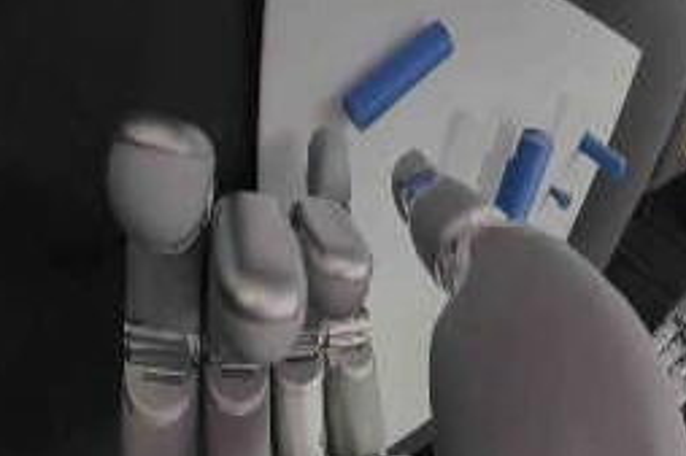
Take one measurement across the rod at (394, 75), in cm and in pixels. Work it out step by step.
True size ≈ 5.4 cm
Edge pixels: (348, 117), (447, 29)
Size in the image = √((447 − 348)² + (117 − 29)²) = 132 px
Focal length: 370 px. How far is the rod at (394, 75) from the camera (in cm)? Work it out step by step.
Depth = focal length × true size ÷ size in the image = 370 × 5.4 ÷ 132 = 15.1 cm
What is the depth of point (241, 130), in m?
0.13
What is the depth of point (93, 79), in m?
0.09
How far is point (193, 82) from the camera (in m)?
0.11
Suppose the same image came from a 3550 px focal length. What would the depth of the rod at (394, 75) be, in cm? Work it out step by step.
Depth = focal length × true size ÷ size in the image = 3550 × 5.4 ÷ 132 = 145.2 cm
